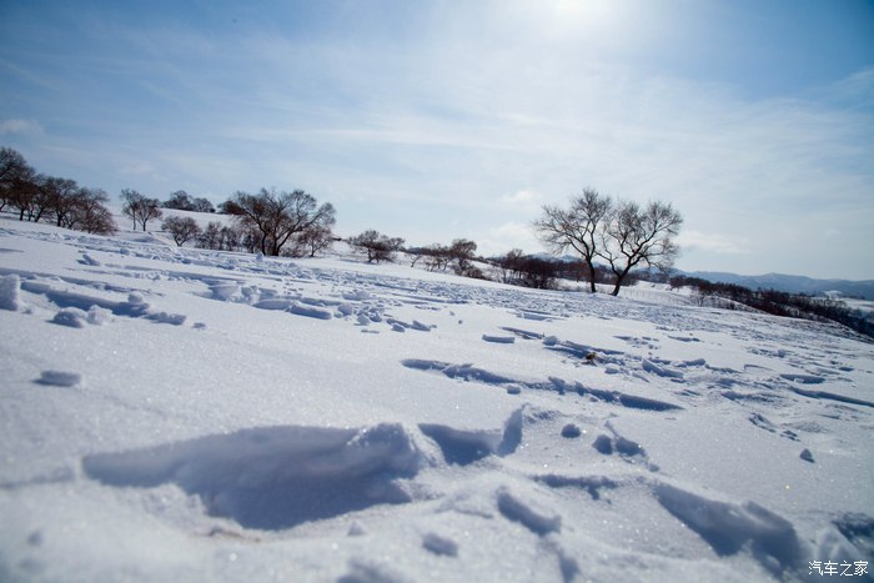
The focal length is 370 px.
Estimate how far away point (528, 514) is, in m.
0.993
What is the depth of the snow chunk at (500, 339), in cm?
318.8
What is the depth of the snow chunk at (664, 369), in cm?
272.5
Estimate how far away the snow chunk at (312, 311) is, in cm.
311.5
